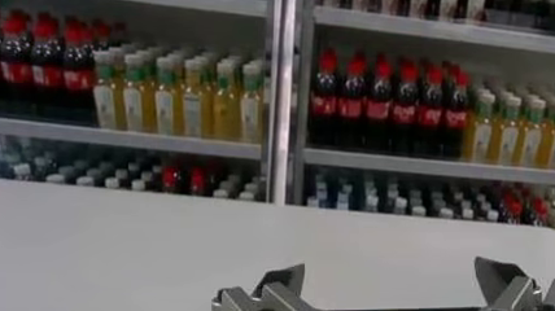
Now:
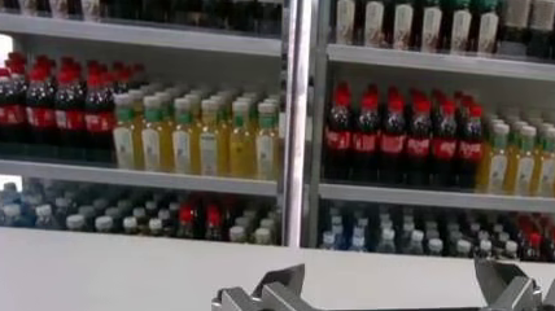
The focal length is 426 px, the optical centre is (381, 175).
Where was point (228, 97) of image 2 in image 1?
[213, 58]
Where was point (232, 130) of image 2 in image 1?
[216, 91]
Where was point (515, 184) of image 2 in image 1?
[499, 154]
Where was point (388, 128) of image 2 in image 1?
[374, 95]
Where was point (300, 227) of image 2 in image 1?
[284, 193]
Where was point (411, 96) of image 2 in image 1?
[399, 63]
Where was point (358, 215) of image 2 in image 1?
[343, 182]
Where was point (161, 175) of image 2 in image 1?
[143, 136]
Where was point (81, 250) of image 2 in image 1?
[61, 200]
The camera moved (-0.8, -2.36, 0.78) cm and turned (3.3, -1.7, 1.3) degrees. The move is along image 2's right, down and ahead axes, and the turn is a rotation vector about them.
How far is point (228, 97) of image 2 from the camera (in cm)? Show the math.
Same point in image 1: (213, 58)
Lens distortion: small
Corrected for the turn = (213, 58) rotated by (-3.3, 1.7, -1.3) degrees = (227, 89)
Disparity in y = 89 − 97 = -8 px, too small to triangulate
Estimated depth ≈ 118.0 cm
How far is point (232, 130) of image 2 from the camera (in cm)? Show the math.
Same point in image 1: (216, 91)
Lens distortion: small
Corrected for the turn = (216, 91) rotated by (-3.3, 1.7, -1.3) degrees = (230, 121)
Disparity in y = 121 − 130 = -9 px, too small to triangulate
Estimated depth ≈ 111.9 cm
